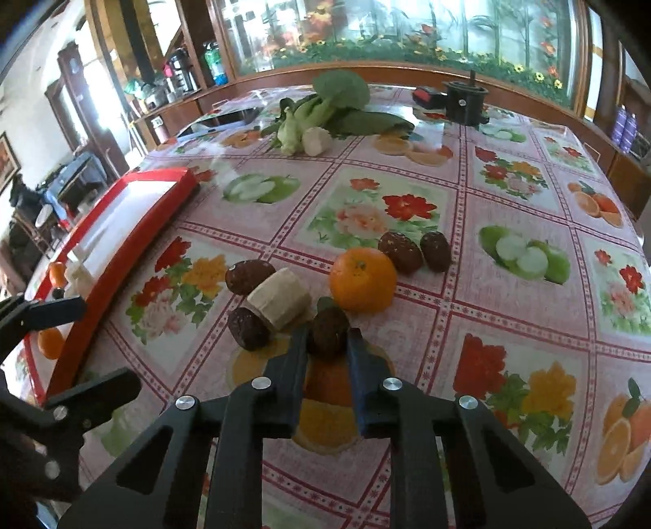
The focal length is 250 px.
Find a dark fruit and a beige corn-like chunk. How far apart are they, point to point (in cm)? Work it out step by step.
Dark fruit: at (403, 252), depth: about 13.8 cm
Beige corn-like chunk: at (279, 298), depth: about 12.5 cm
Difference across the image: about 7.2 cm
Depth difference = 13.8 - 12.5 = 1.3 cm
Total distance = sqrt(difference across the image^2 + depth difference^2) = sqrt(7.2^2 + 1.3^2) = 7.3 cm
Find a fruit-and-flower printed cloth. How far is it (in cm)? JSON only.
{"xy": [536, 320], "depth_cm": 11.1}
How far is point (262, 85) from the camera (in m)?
1.037
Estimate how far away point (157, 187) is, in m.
0.269
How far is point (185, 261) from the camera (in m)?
0.183
